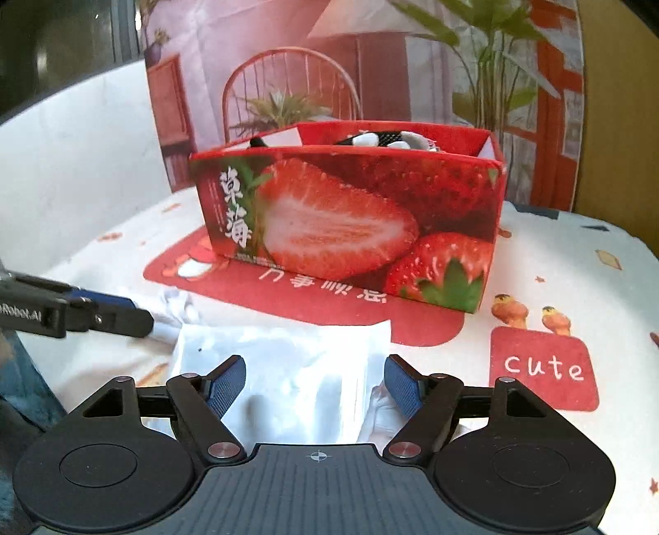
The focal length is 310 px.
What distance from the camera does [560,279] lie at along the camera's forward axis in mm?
253

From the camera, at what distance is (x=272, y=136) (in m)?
0.403

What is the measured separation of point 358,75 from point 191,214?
0.460m

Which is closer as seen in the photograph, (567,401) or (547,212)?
(567,401)

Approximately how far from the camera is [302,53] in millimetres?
564

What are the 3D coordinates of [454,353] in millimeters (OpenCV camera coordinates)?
(101, 48, 204)

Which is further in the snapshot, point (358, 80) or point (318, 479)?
point (358, 80)

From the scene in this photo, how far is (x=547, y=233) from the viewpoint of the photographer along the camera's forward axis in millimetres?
343

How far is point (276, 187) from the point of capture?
0.262 meters

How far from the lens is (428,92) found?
51.4 centimetres

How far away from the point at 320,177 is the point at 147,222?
43.5 cm

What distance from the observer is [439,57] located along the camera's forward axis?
0.455 m

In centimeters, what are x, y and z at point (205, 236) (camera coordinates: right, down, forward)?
(-15.8, -7.3, 42.1)

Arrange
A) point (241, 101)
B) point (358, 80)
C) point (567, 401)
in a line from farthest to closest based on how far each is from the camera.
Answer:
point (241, 101), point (358, 80), point (567, 401)

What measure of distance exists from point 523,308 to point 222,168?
314 mm

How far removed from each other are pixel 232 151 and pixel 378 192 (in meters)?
0.145

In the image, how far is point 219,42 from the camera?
1.991 feet

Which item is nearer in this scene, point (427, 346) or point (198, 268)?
point (427, 346)

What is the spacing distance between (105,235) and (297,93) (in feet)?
1.767

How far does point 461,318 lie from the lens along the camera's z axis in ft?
0.765

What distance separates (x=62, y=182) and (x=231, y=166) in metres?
1.143

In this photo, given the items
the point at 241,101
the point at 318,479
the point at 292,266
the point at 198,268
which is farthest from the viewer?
the point at 241,101

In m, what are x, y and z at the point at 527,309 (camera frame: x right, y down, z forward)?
(0.189, 0.020, 0.227)
